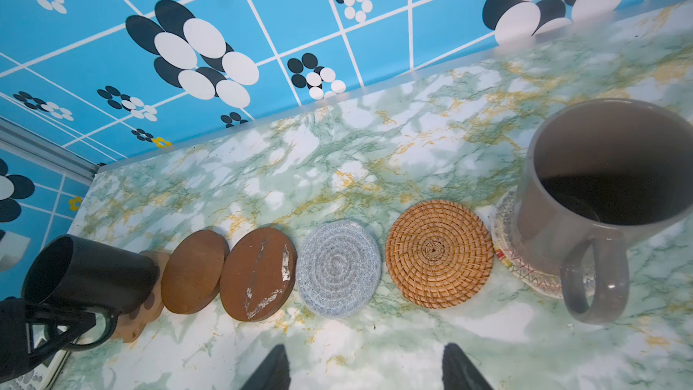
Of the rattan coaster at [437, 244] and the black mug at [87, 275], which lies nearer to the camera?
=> rattan coaster
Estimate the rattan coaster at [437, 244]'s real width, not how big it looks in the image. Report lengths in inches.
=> 4
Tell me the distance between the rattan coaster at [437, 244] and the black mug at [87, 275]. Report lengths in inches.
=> 16
